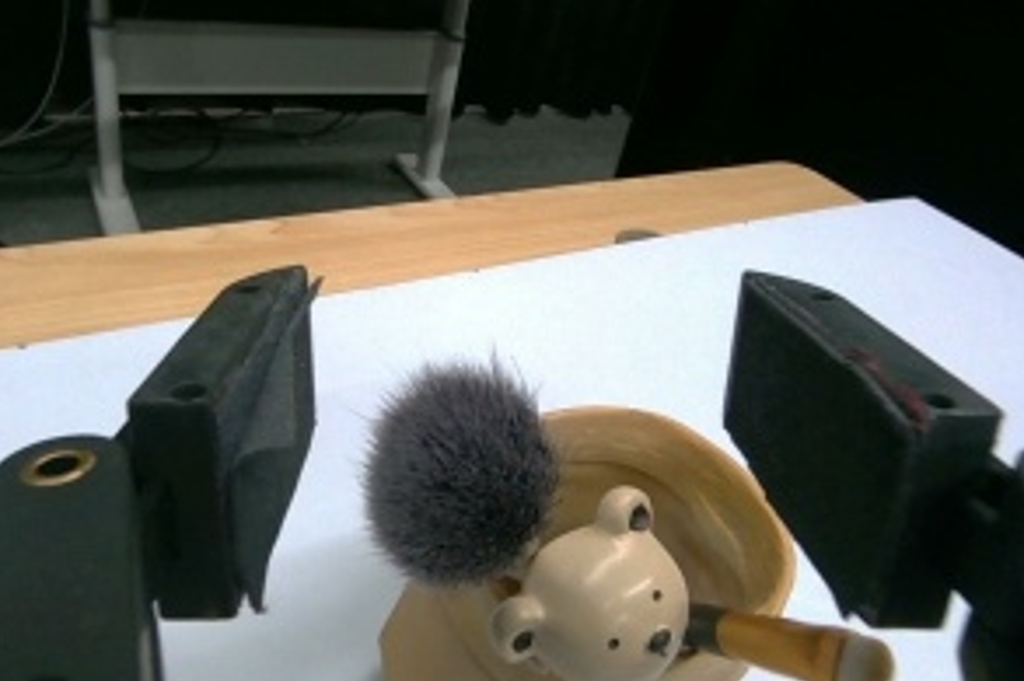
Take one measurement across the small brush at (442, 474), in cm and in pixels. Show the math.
True size: about 2.4 cm
Edge pixels: (363, 479), (559, 468)
Size in pixels = sqrt((559 - 363)^2 + (479 - 468)^2) = 196 px
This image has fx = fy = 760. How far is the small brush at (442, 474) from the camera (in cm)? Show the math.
Distance from the camera = focal length * true size / size in pixels = 760 * 2.4 / 196 = 9.3 cm
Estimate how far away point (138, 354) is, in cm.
28.9
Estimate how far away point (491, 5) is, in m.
2.086
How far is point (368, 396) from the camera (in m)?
0.294
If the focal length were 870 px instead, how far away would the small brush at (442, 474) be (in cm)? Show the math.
Distance from the camera = focal length * true size / size in pixels = 870 * 2.4 / 196 = 10.7 cm
